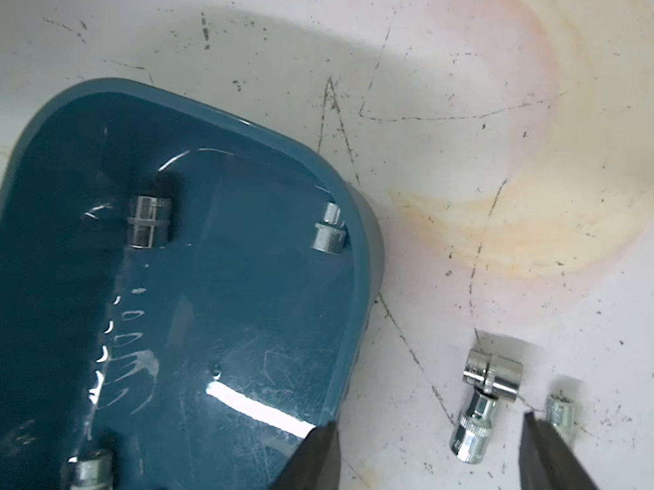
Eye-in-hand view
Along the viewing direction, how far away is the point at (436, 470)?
22.0 cm.
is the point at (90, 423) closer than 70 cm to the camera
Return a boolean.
True
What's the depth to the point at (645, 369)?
18.0 cm.
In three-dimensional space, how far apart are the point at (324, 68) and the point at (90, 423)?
23.0 cm.
